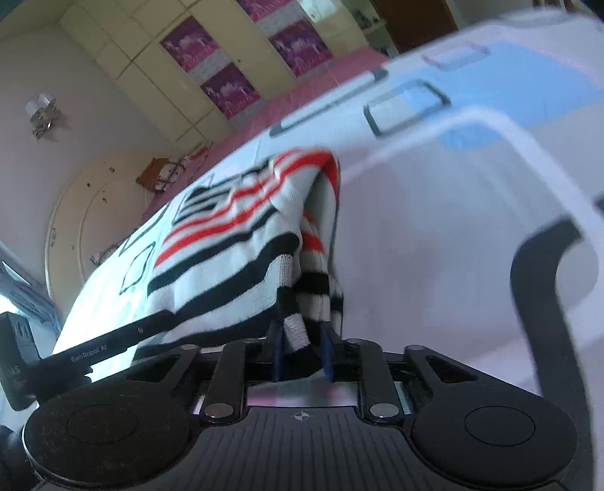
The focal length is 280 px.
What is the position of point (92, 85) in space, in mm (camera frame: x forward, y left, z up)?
(1551, 1827, 1524)

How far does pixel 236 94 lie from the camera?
214.7 cm

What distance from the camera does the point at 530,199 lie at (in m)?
0.152

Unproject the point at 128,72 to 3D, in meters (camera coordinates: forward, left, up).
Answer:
(1.775, 1.598, 1.727)

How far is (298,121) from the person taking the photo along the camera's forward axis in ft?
1.578

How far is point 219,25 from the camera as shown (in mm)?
1645

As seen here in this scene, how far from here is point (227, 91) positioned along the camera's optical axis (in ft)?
6.946

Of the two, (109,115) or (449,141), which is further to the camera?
(109,115)

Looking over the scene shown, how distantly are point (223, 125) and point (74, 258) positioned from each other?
1793 millimetres

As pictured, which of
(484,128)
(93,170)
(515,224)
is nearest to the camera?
(515,224)

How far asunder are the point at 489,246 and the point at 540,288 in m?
0.047

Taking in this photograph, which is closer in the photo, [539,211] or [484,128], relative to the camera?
[539,211]

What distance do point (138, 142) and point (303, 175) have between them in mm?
2400

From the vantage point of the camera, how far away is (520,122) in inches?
7.42

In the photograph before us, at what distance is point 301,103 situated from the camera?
1310 mm

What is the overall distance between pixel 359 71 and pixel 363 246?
1.369 meters

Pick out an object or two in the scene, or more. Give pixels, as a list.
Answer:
- sweater [227,249]

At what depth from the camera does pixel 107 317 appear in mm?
488
